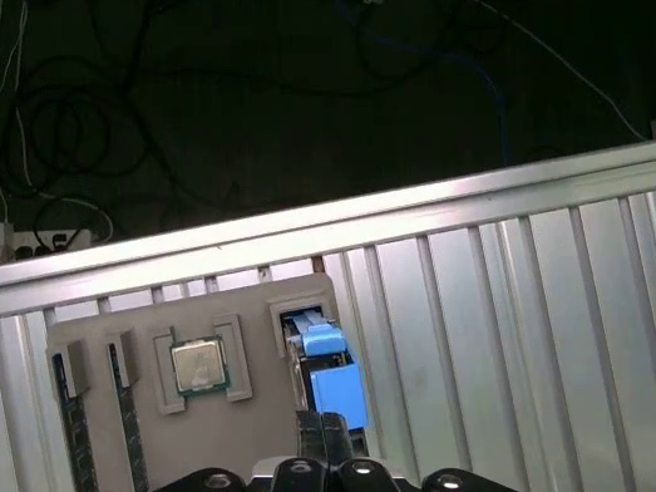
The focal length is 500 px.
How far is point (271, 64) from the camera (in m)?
1.205
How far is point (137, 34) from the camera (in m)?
1.197
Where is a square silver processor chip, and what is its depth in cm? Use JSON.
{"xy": [198, 362], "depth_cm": 34.1}
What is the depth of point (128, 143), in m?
1.192
